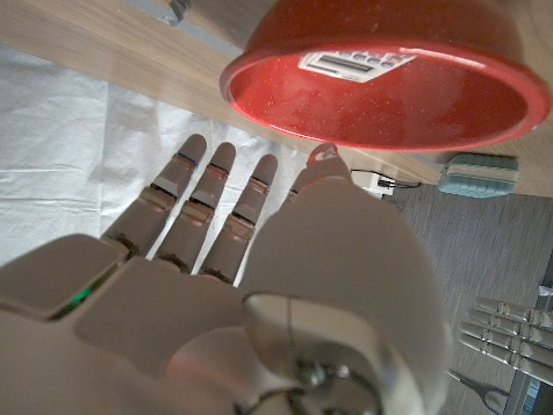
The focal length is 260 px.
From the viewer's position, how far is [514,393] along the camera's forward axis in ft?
4.987

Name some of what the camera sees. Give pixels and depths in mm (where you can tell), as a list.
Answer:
- bowl (462, 114): 166 mm
- calculator (357, 64)

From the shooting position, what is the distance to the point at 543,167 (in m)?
0.418

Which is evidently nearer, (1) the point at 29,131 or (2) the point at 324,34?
(2) the point at 324,34

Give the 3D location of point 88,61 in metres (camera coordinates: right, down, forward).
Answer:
(-0.236, -0.170, 0.302)

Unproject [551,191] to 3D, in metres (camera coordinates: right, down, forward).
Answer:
(0.522, -0.028, 0.562)

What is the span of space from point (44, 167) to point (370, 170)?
738mm

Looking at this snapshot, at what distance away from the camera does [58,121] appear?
1.141 feet

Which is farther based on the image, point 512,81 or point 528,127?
point 528,127

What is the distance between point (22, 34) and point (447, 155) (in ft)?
1.910

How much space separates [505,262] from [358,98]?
6.285 feet

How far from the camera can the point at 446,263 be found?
1815 millimetres

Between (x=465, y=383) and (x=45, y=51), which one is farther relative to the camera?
(x=465, y=383)

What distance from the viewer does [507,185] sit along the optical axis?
1.269 ft

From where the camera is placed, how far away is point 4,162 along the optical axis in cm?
30.8

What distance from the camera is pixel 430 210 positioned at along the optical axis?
1.909 meters

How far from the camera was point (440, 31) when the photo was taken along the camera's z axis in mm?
85

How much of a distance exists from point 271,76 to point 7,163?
0.382m
